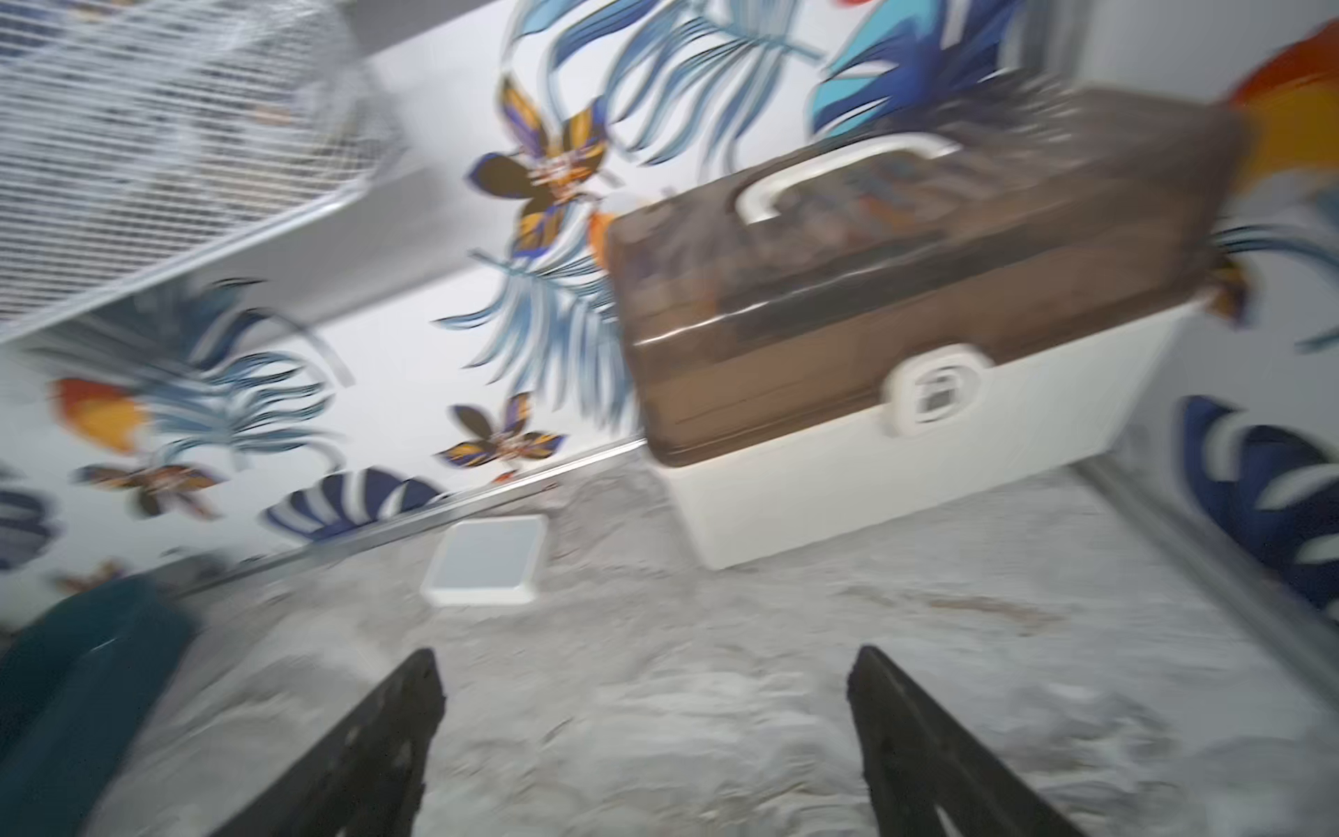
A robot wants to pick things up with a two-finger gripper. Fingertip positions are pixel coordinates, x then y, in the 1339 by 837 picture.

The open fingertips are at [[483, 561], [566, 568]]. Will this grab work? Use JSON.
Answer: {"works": false, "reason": "finger_hits_object"}

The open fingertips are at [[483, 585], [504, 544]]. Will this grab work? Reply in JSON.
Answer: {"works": false, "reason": "too_narrow"}

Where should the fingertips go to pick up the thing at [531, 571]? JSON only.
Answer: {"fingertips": [[489, 612], [553, 522]]}

